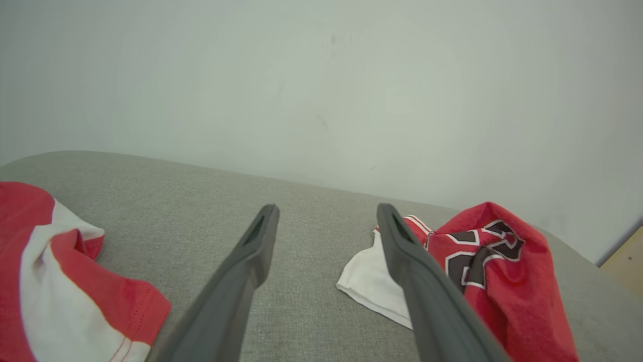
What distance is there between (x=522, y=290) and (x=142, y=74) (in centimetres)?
61.5

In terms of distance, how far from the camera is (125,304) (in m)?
0.15

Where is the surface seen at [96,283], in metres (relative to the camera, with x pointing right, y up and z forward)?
(-0.133, -0.064, 0.144)

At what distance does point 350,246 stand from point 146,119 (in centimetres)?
47.7

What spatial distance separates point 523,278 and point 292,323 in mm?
167

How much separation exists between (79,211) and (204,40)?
35.4 cm

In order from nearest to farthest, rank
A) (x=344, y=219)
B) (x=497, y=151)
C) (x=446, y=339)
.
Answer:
1. (x=446, y=339)
2. (x=344, y=219)
3. (x=497, y=151)

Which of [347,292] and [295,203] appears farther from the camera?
[295,203]

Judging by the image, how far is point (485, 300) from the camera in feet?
0.58

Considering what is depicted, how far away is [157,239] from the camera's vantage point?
22.8cm

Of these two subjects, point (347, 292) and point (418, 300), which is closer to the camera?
point (418, 300)

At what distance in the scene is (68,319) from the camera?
128 mm

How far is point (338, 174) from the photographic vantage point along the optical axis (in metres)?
0.62

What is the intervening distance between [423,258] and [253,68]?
0.50 m

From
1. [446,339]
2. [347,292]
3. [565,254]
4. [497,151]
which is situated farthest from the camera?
[497,151]

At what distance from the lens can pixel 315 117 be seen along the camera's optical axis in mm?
546

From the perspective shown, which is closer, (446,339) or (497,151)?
(446,339)

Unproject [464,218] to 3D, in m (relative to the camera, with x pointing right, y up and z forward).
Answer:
(0.128, -0.037, 0.217)

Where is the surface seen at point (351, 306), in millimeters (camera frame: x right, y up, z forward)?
(28, -114, 216)

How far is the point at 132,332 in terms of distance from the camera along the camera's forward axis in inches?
5.66

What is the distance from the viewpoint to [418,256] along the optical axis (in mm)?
74

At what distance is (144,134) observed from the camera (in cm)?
50.7

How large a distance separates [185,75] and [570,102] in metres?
0.93
